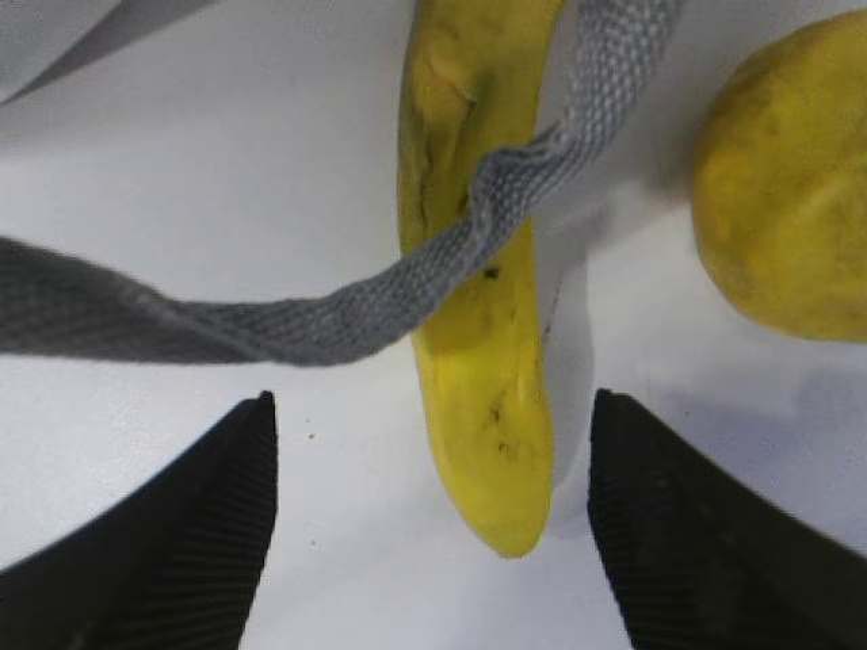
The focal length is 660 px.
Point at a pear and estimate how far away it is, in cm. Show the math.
Pixel: (793, 191)
Edges: (780, 39), (780, 332)
Apparent span = 332 - 39 = 293 px
Actual span ~ 6.7 cm
Distance = focal length * actual span / apparent span = 660 * 6.7 / 293 = 15.1 cm
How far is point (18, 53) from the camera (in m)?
0.188
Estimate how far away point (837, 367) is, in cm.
20.1
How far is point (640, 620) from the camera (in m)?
0.098
